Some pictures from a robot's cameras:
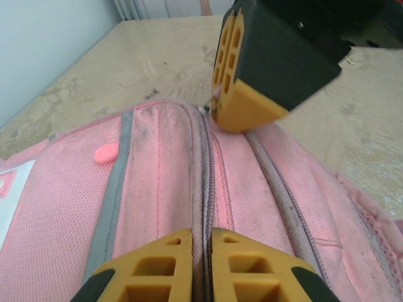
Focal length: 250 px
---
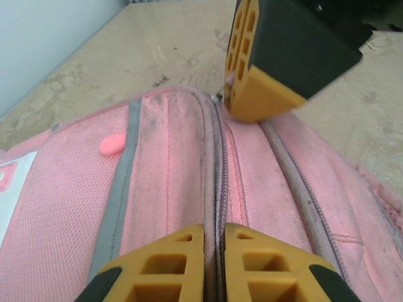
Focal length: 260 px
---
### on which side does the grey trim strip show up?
Left

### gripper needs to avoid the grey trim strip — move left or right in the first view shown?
Right

